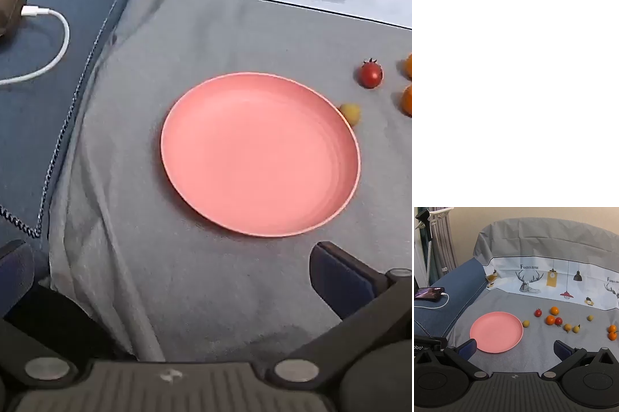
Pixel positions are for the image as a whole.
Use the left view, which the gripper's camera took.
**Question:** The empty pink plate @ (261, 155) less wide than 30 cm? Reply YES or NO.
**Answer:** YES.

